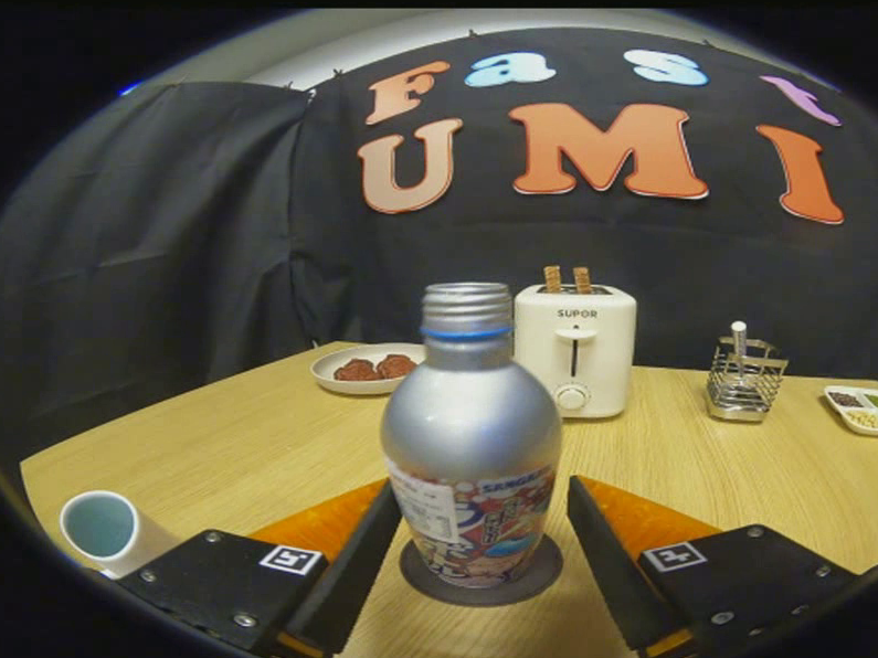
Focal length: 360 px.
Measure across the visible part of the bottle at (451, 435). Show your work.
Physical size: about 6.2 cm
Opposite edges: (381, 435), (560, 435)
Apparent size = 560 - 381 = 179 px
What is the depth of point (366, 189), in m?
0.775
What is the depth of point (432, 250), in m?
0.764
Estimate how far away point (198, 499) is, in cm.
23.5
